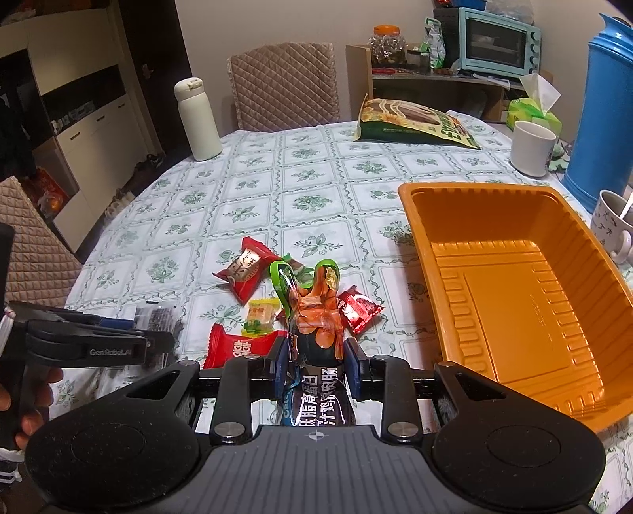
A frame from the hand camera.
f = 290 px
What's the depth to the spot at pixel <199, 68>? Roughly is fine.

107 cm

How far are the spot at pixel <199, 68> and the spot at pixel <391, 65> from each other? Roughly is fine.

87 cm

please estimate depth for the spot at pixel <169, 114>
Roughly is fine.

247 cm

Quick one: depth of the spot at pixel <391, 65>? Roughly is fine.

94 cm

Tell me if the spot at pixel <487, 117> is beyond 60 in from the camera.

no

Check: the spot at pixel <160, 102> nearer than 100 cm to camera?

no

